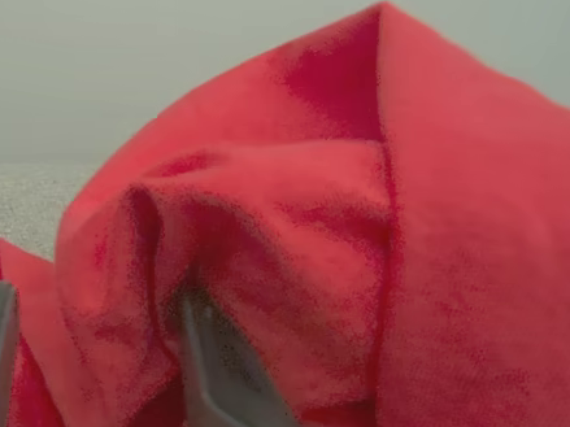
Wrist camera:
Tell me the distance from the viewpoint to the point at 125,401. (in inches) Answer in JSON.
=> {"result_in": 4.2}
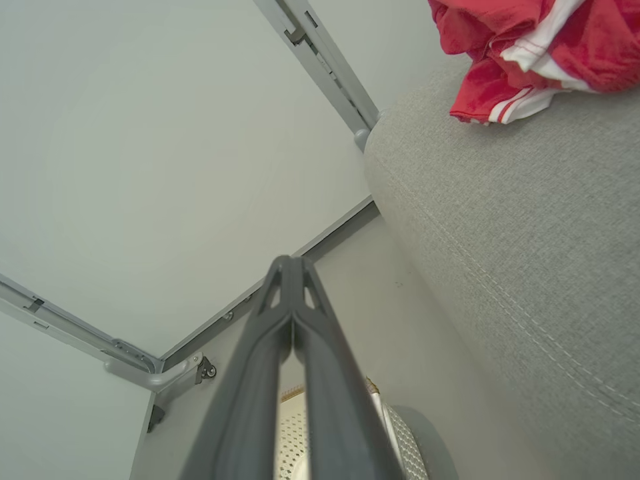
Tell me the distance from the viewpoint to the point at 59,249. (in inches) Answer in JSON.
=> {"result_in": 30.6}
